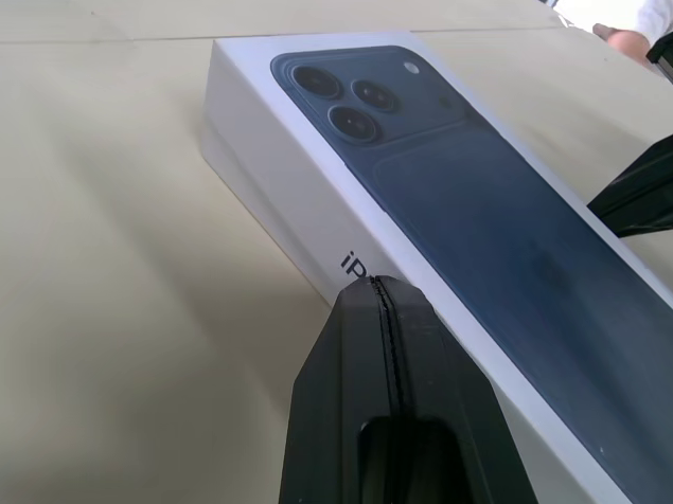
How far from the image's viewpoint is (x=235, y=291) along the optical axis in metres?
0.119

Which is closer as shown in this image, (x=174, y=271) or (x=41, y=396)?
(x=41, y=396)

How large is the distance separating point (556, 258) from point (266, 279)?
0.281ft

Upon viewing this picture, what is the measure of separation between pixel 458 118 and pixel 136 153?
0.110 meters

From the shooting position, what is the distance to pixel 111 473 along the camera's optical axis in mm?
83

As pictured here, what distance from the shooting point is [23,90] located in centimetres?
13.8

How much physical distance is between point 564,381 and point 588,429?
0.034 feet

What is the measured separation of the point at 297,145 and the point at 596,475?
97 millimetres

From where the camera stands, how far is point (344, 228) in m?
0.103

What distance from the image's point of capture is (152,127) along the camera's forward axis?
148 mm

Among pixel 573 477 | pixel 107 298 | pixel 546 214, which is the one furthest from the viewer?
pixel 546 214

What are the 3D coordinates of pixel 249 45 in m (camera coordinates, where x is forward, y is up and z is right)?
(0.117, 0.058, -0.024)

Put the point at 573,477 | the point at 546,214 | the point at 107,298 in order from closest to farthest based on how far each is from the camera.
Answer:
the point at 573,477 → the point at 107,298 → the point at 546,214

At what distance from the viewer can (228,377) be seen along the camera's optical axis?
4.06 inches

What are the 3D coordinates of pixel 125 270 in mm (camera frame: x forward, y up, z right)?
(111, -5, -56)

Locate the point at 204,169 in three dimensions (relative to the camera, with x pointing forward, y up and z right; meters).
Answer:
(0.143, 0.028, -0.045)

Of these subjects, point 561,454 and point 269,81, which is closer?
point 561,454

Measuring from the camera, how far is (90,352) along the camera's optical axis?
0.314 feet

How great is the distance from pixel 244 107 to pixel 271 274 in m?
0.049

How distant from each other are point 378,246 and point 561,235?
0.225 feet

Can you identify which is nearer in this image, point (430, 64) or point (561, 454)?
point (561, 454)

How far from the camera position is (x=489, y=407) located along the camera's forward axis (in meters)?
0.062

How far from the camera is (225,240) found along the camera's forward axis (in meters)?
0.129
